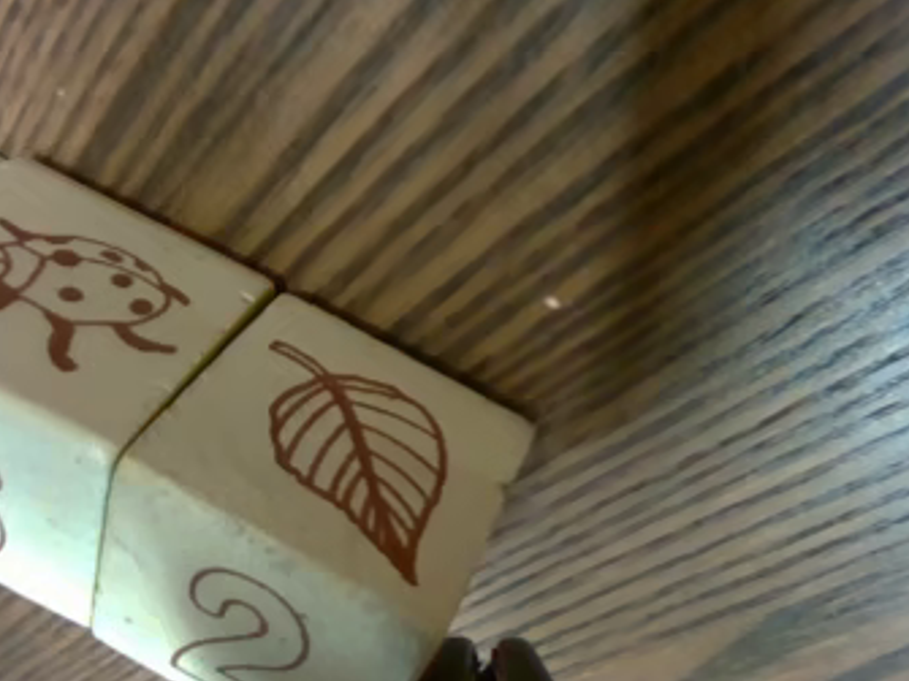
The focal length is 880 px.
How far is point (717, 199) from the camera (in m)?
0.076
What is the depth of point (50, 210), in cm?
9.1
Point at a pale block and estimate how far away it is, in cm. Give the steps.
Pixel: (307, 487)
Edges: (140, 439), (456, 607)
Apparent span = sqrt((456 - 140)^2 + (607 - 439)^2) = 358 px
Actual span ≈ 3.1 cm
Depth = focal length * actual span / apparent span = 880 * 3.1 / 358 = 7.6 cm
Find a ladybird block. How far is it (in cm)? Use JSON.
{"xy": [6, 329], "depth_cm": 8.0}
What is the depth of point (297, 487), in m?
0.080
